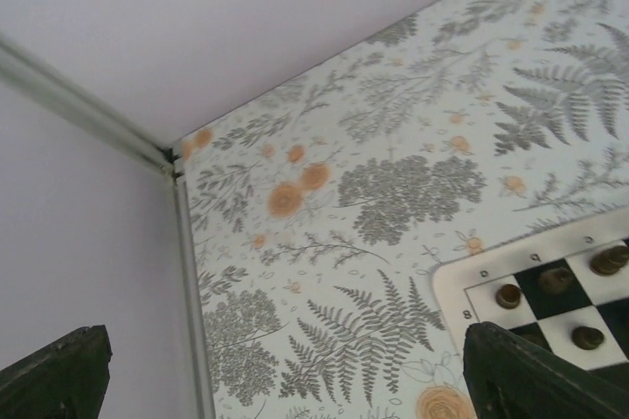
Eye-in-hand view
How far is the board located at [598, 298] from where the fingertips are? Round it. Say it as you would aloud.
Twenty-eight centimetres

